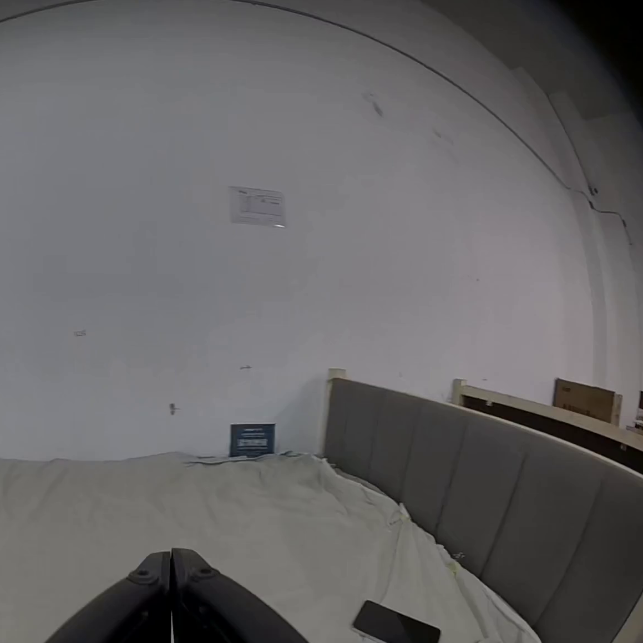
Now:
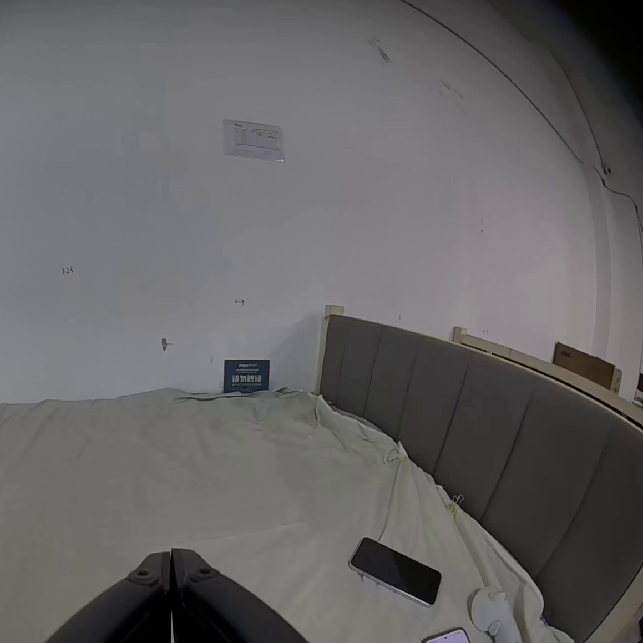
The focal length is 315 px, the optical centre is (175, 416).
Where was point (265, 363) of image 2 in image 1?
[270, 427]
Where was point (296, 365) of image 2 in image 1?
[301, 429]
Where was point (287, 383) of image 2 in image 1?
[291, 446]
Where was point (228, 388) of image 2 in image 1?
[235, 452]
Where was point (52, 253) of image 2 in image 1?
[67, 316]
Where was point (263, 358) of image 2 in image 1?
[268, 422]
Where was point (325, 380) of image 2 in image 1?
[329, 443]
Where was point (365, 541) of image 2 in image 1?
[367, 604]
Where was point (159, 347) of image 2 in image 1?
[166, 411]
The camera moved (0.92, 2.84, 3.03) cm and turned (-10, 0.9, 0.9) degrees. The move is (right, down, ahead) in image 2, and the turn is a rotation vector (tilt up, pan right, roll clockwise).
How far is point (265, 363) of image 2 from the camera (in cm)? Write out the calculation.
In image 1: (270, 427)
Lens distortion: small
Corrected for the turn = (270, 427) rotated by (10, -0.9, -0.9) degrees = (265, 370)
Shift in y = 370 - 363 = 7 px, too small to triangulate
Depth ≈ 115.5 cm
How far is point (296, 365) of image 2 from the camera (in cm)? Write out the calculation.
In image 1: (301, 429)
Lens distortion: too large to triangulate
Depth ≈ 116.2 cm
